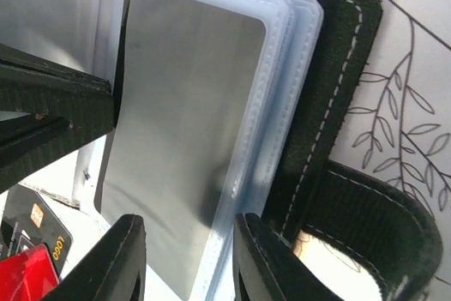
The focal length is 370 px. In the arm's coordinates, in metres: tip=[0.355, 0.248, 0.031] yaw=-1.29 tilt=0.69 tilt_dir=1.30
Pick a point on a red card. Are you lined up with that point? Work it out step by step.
Red card: at (22, 278)
Where the gripper would land if lowered straight down: (212, 221)
Offset right in the image: about -0.133 m
Offset up in the image: about -0.070 m
Image right, in the arm's axes = (cos(yaw), sin(yaw)) = (cos(-1.29), sin(-1.29)) = (0.277, -0.961)
Image up, in the arm's axes = (-sin(yaw), cos(yaw)) = (0.961, 0.277)
Move = offset right * image right + offset up * image up = -0.133 * (0.277, -0.961) + (-0.070) * (0.961, 0.277) = (-0.104, 0.108) m
Goal = tip + move = (0.355, 0.248) + (-0.104, 0.108) = (0.251, 0.356) m
Length of the move = sqrt((-0.104)^2 + 0.108^2) = 0.150 m
Lined up (within 0.02 m)? 0.150 >= 0.02, so no
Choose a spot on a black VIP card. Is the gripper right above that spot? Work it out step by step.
Black VIP card: at (32, 226)
Where the gripper would land if lowered straight down: (212, 221)
Offset right in the image: about -0.120 m
Offset up in the image: about -0.038 m
Image right, in the arm's axes = (cos(yaw), sin(yaw)) = (cos(-1.29), sin(-1.29)) = (0.277, -0.961)
Image up, in the arm's axes = (-sin(yaw), cos(yaw)) = (0.961, 0.277)
Move = offset right * image right + offset up * image up = -0.120 * (0.277, -0.961) + (-0.038) * (0.961, 0.277) = (-0.070, 0.105) m
Goal = tip + move = (0.355, 0.248) + (-0.070, 0.105) = (0.285, 0.353) m
Length of the move = sqrt((-0.070)^2 + 0.105^2) = 0.126 m
Lined up (within 0.02 m)? 0.126 >= 0.02, so no
